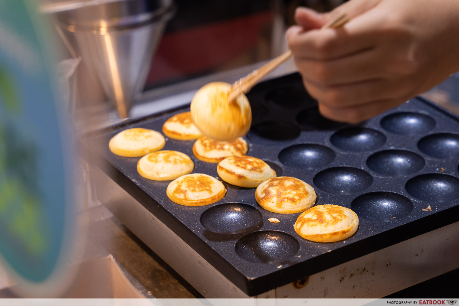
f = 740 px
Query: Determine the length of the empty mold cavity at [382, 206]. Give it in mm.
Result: around 51 mm
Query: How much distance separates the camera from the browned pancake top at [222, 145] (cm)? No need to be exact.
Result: Approximately 69 cm.
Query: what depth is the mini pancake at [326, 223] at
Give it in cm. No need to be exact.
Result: Approximately 56 cm.
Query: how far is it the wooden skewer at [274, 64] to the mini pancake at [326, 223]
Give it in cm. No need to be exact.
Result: They're about 13 cm apart.
